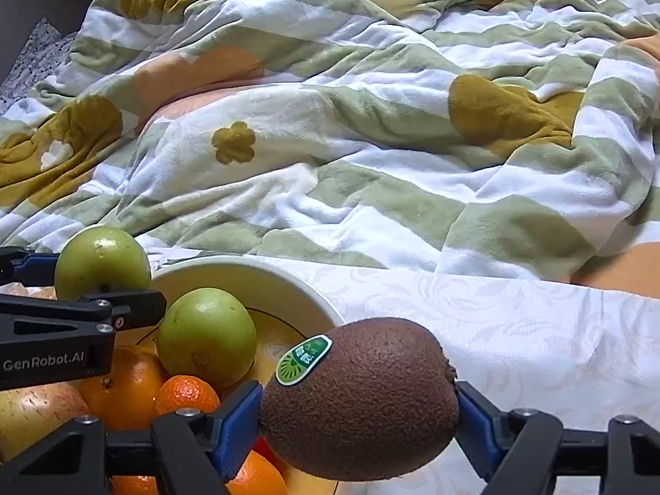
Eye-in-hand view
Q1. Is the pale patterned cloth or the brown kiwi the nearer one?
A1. The brown kiwi.

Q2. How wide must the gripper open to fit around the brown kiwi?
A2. Around 5.3 cm.

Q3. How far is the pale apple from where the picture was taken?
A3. Around 15.6 cm.

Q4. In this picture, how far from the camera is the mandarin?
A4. Around 19.3 cm.

